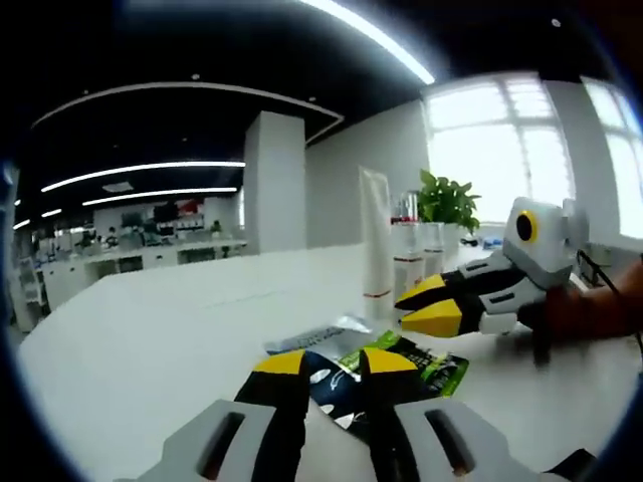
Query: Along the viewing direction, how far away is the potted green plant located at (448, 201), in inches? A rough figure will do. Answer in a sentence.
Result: In this image, the depth of the potted green plant located at (448, 201) is roughly 31in.
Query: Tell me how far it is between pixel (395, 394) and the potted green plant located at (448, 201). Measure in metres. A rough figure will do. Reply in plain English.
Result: Straight-line distance, pixel (395, 394) to the potted green plant located at (448, 201): 0.92m.
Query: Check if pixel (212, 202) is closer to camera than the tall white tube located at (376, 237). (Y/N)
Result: N
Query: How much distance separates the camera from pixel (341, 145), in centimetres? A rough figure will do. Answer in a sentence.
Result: Seen from the camera, pixel (341, 145) lies at a depth of 328cm.
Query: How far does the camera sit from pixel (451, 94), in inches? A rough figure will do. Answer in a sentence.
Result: The z-distance from the camera to pixel (451, 94) is 70in.
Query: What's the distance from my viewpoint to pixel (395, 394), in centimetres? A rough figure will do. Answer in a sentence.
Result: Looking through the camera, pixel (395, 394) is about 6cm away.
